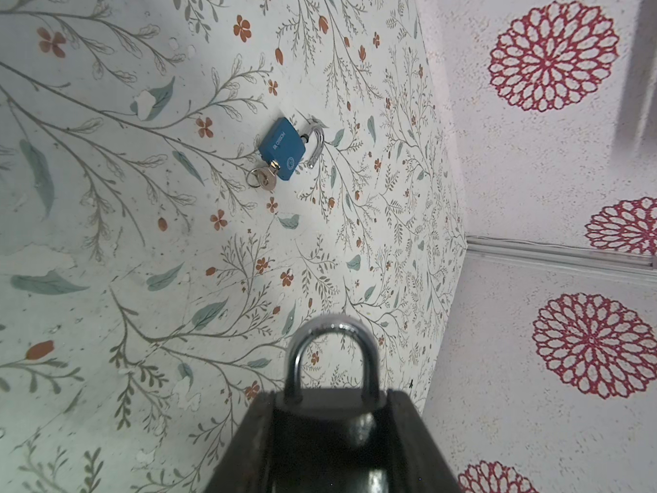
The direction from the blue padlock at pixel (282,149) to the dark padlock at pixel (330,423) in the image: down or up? down
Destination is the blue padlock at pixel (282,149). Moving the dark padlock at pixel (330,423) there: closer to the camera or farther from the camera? farther
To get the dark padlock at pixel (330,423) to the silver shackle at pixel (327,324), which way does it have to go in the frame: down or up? up
